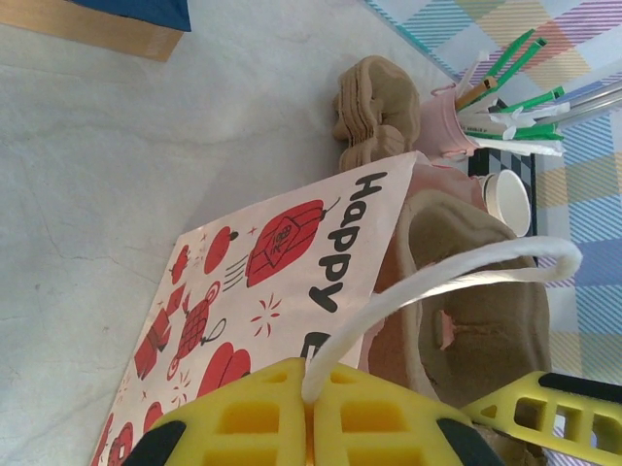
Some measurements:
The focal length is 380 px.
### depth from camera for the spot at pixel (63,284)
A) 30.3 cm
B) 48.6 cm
A)

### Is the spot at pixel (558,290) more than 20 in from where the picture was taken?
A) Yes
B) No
A)

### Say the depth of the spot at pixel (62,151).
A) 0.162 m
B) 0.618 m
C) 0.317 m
C)

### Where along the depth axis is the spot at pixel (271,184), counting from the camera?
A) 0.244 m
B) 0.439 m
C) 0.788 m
B)

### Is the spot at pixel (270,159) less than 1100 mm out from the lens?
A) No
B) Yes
B)

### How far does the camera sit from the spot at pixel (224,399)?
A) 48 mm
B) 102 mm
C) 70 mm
C)

